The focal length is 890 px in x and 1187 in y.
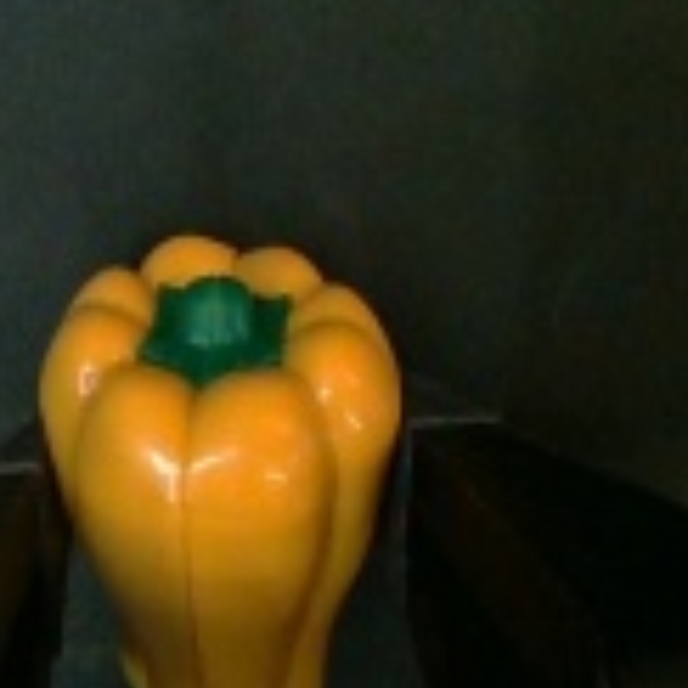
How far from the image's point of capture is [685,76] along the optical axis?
0.426ft

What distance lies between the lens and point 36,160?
4.84 inches

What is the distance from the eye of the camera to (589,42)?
0.417 ft

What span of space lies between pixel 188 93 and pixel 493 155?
44mm

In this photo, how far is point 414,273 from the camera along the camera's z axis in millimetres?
132

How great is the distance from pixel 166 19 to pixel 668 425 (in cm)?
8.7

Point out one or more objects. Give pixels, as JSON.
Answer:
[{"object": "squash", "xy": [217, 408]}]

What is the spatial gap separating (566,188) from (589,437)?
29 mm

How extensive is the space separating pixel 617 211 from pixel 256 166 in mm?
52

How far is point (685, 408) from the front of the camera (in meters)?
0.142

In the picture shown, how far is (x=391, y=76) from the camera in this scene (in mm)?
125

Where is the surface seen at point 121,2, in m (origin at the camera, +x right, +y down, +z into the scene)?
(-0.031, -0.036, 0.119)

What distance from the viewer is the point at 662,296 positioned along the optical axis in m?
0.137

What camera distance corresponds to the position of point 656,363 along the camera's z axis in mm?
139

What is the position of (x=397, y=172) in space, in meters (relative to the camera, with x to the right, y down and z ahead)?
(0.007, -0.019, 0.129)
